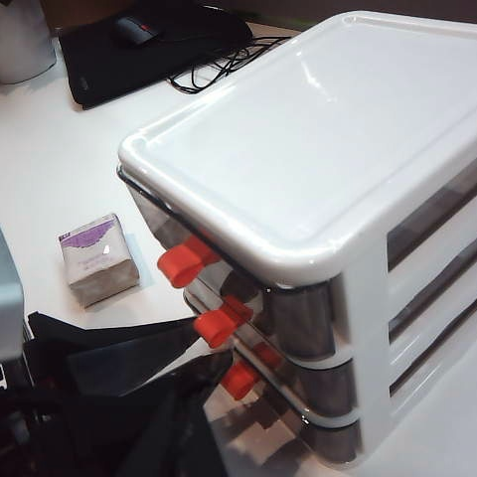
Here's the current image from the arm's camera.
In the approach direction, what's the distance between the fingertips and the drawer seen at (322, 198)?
The forward offset of the drawer seen at (322, 198) from the gripper's fingertips along the tool axis is 0.076 meters.

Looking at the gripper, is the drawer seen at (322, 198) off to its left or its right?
Compared with the jaws, the drawer seen at (322, 198) is off to the right.

